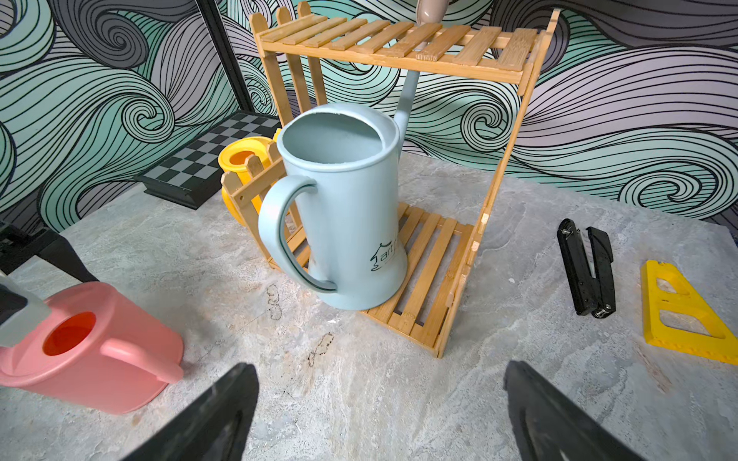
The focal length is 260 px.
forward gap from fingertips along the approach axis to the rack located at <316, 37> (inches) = 10.6
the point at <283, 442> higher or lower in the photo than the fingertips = lower
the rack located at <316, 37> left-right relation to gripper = left
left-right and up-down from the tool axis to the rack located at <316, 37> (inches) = left: 2.6 / up: 5.3
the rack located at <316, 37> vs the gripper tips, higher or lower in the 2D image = higher
